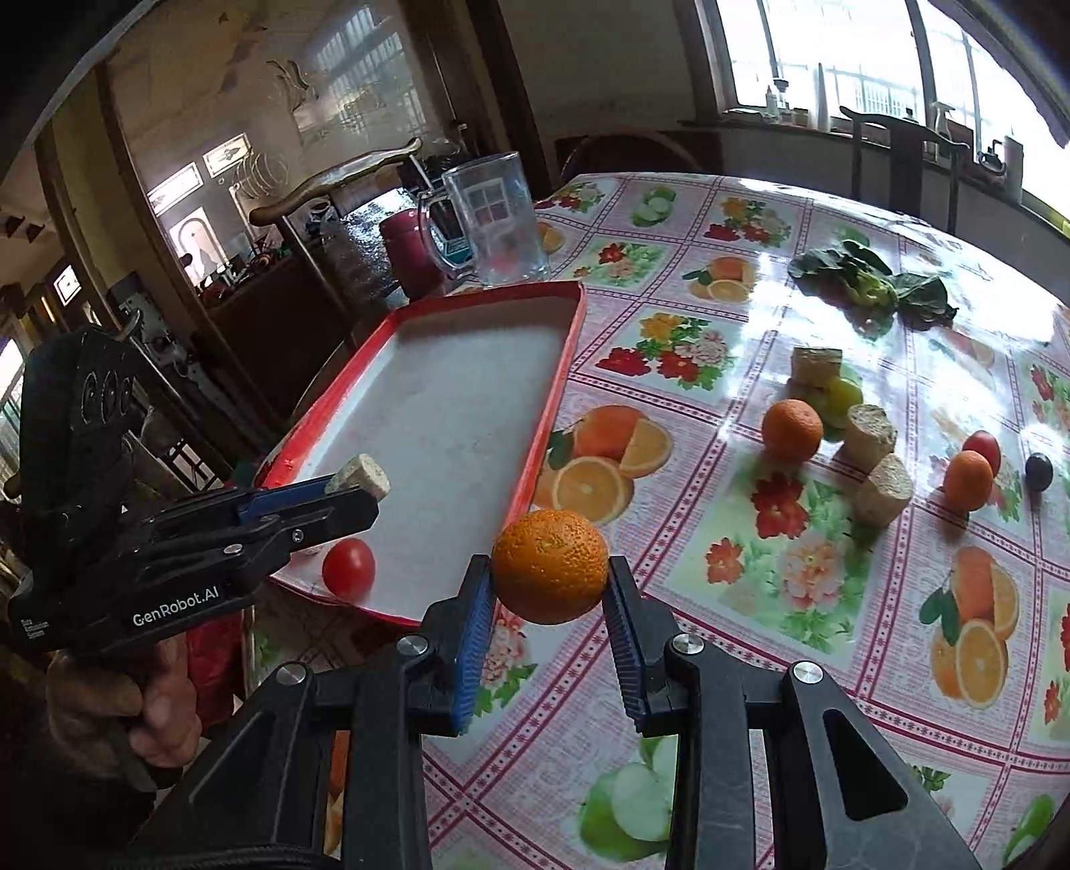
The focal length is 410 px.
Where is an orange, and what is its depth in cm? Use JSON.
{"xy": [548, 560], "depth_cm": 10.2}
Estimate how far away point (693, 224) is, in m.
0.40
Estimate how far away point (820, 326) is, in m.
0.27
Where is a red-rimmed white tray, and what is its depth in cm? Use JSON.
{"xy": [451, 394], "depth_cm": 31.5}
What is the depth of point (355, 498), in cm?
15.8
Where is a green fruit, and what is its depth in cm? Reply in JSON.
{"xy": [600, 798], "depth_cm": 12.4}
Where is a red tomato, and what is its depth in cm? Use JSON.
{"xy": [351, 563], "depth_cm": 19.9}
